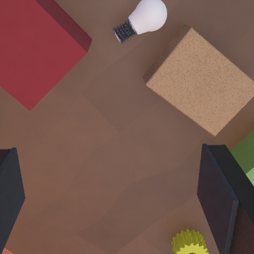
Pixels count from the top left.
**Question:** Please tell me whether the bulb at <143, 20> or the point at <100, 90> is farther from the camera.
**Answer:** point at <100, 90>

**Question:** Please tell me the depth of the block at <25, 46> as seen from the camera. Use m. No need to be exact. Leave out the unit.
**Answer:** 0.18

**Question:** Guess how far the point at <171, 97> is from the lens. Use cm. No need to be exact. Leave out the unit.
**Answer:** 23

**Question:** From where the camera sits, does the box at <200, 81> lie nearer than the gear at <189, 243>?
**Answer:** Yep

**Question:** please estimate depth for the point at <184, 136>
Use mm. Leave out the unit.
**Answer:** 272

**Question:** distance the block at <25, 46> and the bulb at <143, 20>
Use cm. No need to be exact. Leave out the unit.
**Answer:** 8

